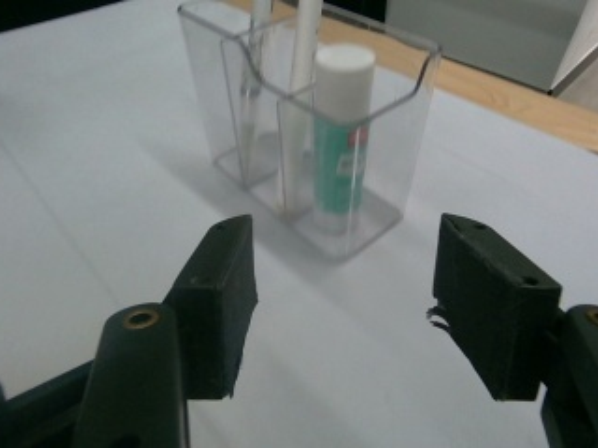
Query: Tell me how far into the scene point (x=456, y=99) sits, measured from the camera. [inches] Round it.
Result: 13
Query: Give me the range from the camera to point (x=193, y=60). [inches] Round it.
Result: 9
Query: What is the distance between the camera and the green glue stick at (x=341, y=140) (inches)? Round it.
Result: 6
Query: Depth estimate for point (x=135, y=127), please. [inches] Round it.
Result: 13
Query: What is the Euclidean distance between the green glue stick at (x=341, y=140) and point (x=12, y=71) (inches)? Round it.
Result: 15
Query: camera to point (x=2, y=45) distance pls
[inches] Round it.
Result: 17
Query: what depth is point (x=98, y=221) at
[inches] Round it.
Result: 10
